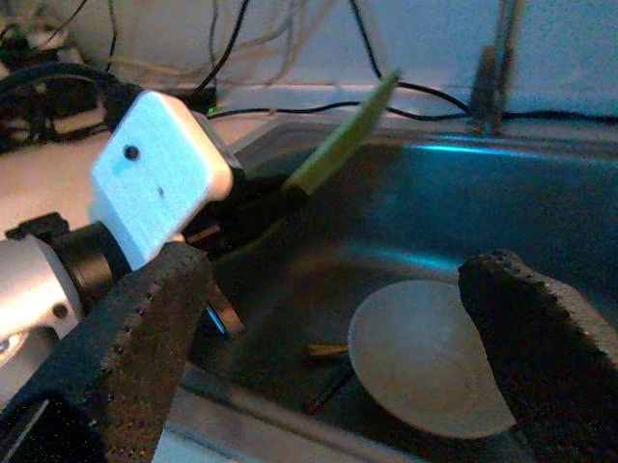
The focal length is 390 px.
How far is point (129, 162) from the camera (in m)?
0.147
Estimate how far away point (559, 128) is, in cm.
43.1
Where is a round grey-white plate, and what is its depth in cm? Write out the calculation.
Pixel: (425, 362)
Edges: (389, 286), (452, 438)
Size in pixels = sqrt((452 - 389)^2 + (438 - 286)^2) = 165 px
True size ≈ 15.2 cm
Depth = focal length * true size / size in pixels = 390 * 15.2 / 165 = 35.9 cm
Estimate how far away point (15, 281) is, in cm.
14.1
